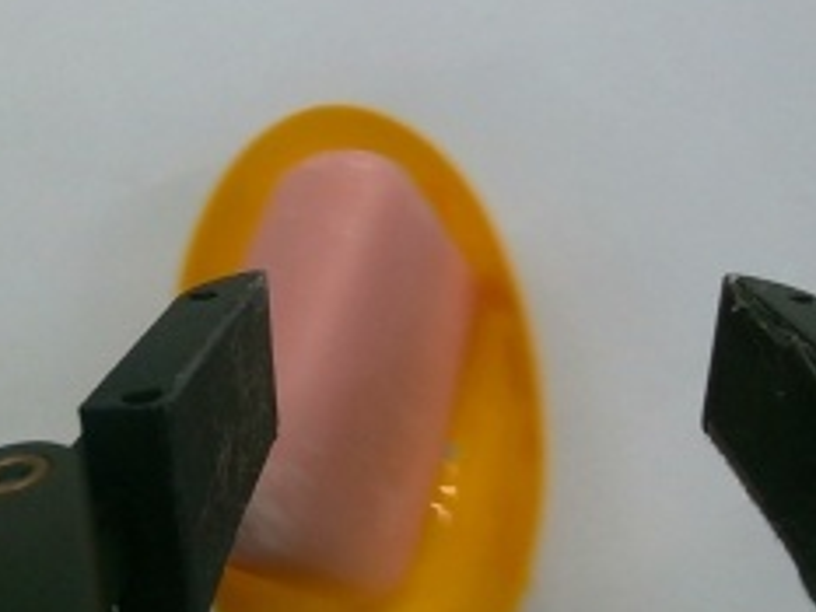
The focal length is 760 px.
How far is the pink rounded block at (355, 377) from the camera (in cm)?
14.6
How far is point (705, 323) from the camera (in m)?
0.216
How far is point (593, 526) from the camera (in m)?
0.192
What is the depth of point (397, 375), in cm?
15.0
